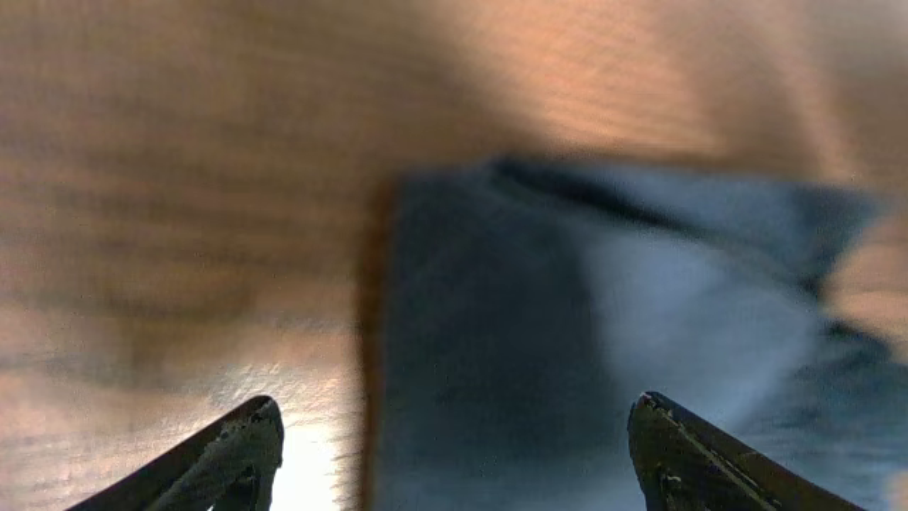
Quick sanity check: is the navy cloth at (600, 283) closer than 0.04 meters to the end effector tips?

no

